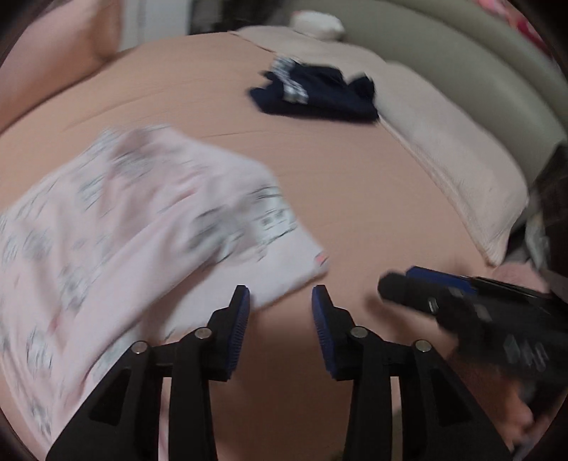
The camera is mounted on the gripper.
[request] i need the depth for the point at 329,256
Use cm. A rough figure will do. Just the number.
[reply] 18
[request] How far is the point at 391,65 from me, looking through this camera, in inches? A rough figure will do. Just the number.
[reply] 19
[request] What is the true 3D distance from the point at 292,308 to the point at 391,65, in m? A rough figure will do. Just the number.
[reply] 0.79
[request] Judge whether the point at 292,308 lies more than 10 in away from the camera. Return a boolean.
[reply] False
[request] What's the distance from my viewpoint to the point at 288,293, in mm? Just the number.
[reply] 156
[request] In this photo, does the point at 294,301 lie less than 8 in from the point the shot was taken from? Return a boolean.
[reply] True
